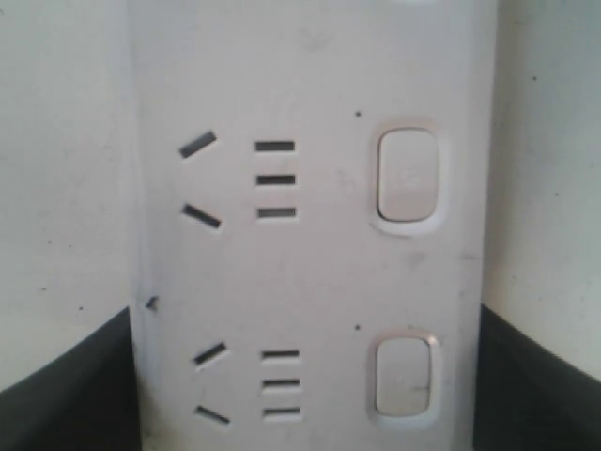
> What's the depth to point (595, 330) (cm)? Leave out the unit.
12.1
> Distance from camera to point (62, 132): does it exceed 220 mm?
Nope
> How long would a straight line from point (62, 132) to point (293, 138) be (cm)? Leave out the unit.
6.8
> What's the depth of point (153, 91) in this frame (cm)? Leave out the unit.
7.7
